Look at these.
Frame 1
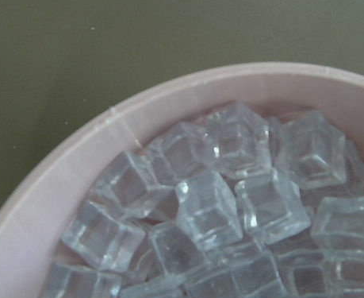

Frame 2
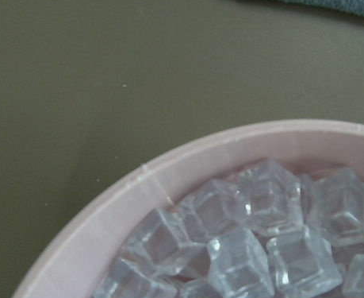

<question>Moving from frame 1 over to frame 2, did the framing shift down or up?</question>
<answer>up</answer>
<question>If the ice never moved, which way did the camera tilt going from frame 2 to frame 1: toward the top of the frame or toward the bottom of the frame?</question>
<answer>toward the bottom of the frame</answer>
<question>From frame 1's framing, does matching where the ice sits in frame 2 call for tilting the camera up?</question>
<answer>yes</answer>
